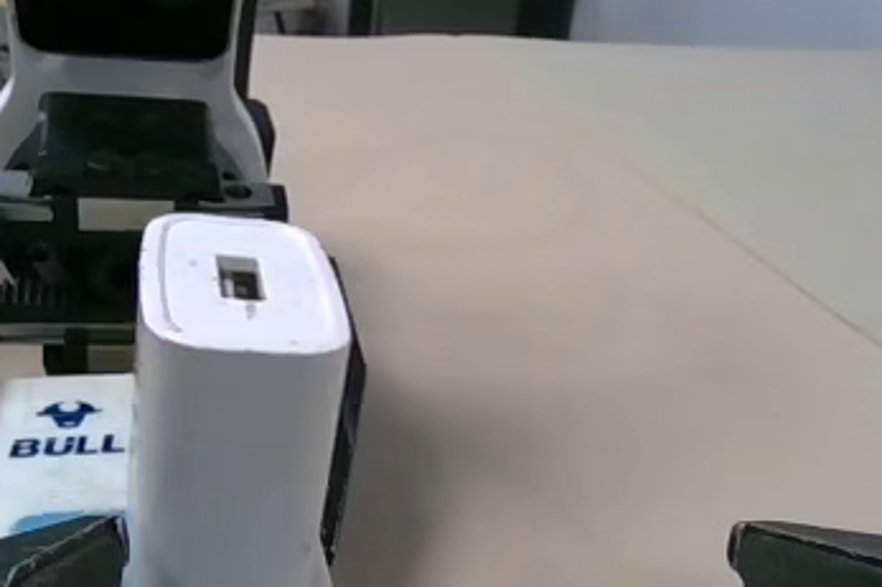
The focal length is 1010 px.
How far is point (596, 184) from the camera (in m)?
0.44
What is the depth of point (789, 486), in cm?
24.9
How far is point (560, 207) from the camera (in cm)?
41.2
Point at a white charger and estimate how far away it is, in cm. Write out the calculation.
Location: (242, 306)
Edges: (132, 438), (330, 447)
Size in pixels = √((330 - 132)² + (447 - 438)²) = 198 px
Actual size ≈ 2.3 cm
Depth = focal length · actual size / size in pixels = 1010 · 2.3 / 198 = 11.7 cm
